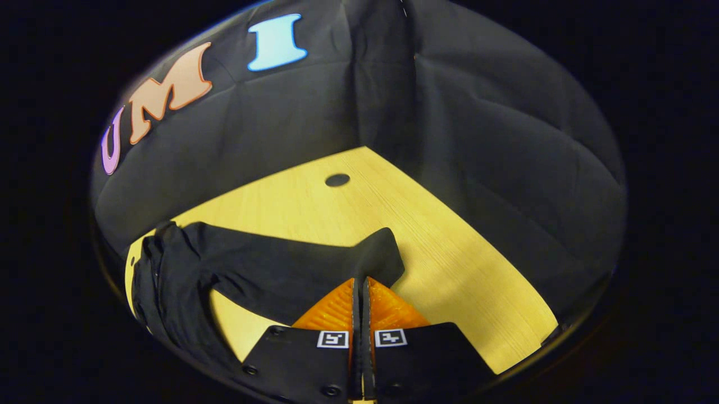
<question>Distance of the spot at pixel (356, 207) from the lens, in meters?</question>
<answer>I'd say 0.309 meters.</answer>
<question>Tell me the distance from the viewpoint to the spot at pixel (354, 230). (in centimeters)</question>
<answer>About 27.1 centimeters.</answer>
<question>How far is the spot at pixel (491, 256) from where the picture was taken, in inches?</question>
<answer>Looks like 7.9 inches.</answer>
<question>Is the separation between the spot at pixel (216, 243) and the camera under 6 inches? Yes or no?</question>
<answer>No</answer>
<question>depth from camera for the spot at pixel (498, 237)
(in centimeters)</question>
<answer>52.5 centimeters.</answer>
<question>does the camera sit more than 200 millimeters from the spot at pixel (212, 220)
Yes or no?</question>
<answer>Yes</answer>
